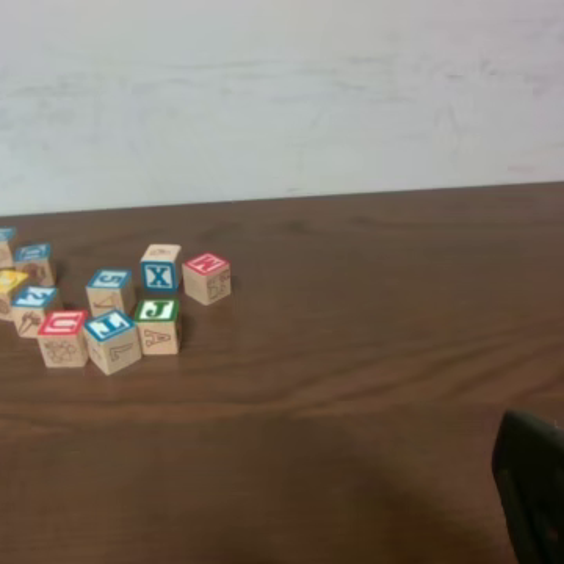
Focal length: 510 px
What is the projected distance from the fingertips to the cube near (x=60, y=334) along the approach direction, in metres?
0.238 m.
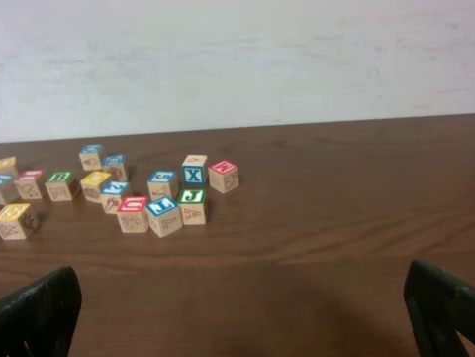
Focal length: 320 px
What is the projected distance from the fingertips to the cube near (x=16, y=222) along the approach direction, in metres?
0.232 m.
